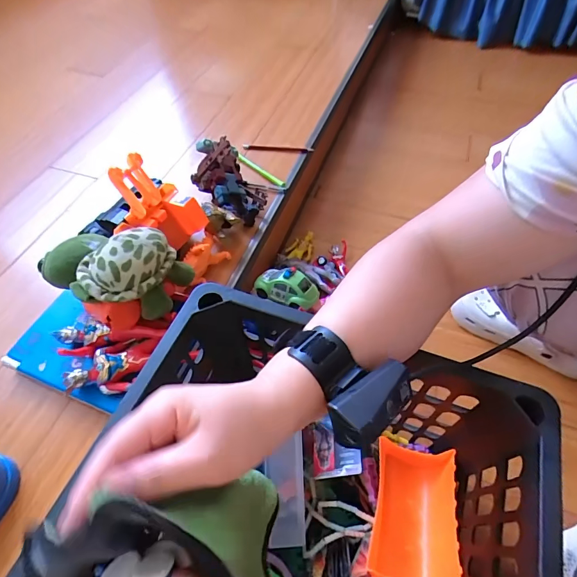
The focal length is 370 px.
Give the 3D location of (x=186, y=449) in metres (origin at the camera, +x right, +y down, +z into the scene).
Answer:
(-0.058, 0.091, 0.213)

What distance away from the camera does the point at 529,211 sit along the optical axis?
0.828ft

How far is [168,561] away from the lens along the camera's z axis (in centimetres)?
20.7

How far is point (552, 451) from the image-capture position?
288 millimetres

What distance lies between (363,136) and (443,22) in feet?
1.492

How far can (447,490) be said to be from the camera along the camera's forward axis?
1.335 ft

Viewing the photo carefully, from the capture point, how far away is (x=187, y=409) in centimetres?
22.7

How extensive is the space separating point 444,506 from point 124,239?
460 mm

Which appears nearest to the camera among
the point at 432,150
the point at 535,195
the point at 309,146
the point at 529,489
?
the point at 535,195

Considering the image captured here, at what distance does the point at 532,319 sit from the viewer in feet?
1.148

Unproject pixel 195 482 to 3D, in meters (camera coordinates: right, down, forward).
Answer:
(-0.052, 0.109, 0.210)

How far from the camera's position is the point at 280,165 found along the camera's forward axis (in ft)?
2.712

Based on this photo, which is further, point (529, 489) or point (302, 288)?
point (302, 288)

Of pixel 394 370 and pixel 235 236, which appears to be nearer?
pixel 394 370

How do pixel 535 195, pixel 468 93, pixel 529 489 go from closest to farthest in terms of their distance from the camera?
pixel 535 195
pixel 529 489
pixel 468 93

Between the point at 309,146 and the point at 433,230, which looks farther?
the point at 309,146

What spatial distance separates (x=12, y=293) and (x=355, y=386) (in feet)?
2.083

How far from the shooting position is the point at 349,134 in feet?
3.319

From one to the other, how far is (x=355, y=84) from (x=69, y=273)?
2.779ft

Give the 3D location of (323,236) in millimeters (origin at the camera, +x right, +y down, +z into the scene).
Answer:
(76, -113, 808)

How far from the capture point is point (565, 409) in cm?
58.7

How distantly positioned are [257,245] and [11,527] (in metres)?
0.492

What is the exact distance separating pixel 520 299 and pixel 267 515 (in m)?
0.303
